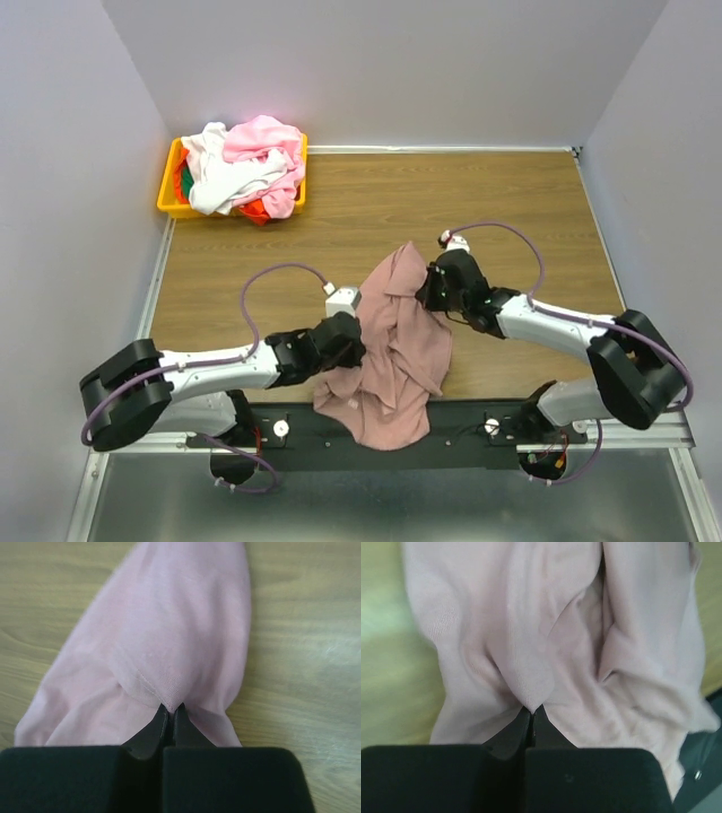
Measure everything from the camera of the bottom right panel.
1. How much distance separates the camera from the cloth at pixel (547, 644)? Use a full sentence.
The cloth at pixel (547, 644) has a depth from the camera of 0.155 m.
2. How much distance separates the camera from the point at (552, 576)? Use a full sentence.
The point at (552, 576) has a depth from the camera of 0.146 m.
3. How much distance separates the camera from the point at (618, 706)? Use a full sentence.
The point at (618, 706) has a depth from the camera of 0.177 m.
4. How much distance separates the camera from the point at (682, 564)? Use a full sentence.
The point at (682, 564) has a depth from the camera of 0.173 m.
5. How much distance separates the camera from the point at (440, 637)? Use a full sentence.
The point at (440, 637) has a depth from the camera of 0.126 m.
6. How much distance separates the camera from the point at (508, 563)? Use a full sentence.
The point at (508, 563) has a depth from the camera of 0.132 m.
